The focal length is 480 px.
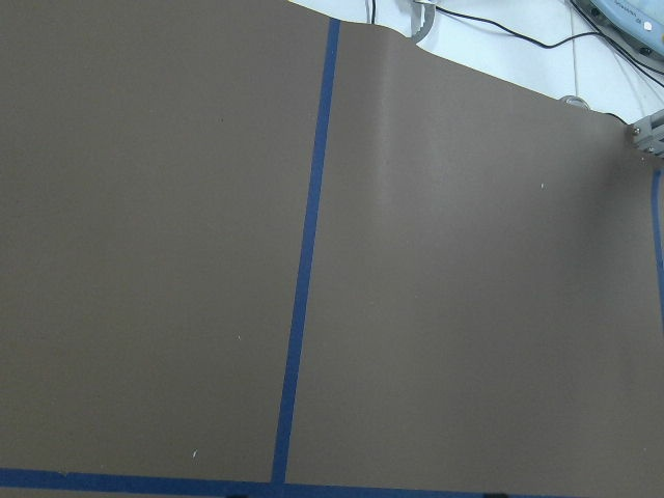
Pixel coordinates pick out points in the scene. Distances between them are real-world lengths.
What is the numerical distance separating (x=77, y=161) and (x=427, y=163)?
29.0cm

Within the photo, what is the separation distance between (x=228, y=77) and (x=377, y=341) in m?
0.25

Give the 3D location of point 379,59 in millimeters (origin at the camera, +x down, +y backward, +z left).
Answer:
(-180, -454, -44)

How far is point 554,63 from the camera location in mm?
708

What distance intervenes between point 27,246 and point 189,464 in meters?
0.18

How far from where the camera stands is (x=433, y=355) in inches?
15.83

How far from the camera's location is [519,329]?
0.44 meters

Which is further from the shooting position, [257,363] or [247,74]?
[247,74]

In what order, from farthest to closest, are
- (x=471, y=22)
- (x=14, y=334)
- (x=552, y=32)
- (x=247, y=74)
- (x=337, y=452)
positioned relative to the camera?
(x=552, y=32) → (x=471, y=22) → (x=247, y=74) → (x=337, y=452) → (x=14, y=334)

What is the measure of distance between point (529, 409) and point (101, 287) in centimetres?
36.2

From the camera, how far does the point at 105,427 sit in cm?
30.8

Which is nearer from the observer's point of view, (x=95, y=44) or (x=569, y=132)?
(x=95, y=44)

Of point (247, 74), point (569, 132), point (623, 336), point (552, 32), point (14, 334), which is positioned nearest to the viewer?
point (14, 334)

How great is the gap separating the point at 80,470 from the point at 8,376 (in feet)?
0.24

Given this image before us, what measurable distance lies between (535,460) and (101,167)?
421 mm

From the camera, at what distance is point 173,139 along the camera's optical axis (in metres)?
0.37

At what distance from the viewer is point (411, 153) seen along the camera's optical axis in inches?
17.43

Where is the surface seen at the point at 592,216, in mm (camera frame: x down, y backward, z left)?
(-36, -505, -274)

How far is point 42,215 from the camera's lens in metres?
0.32

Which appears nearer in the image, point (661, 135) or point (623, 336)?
point (623, 336)

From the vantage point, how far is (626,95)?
29.46 inches

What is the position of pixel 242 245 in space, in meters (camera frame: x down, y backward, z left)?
(-0.004, -0.367, 0.068)

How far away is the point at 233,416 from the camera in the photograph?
336 millimetres
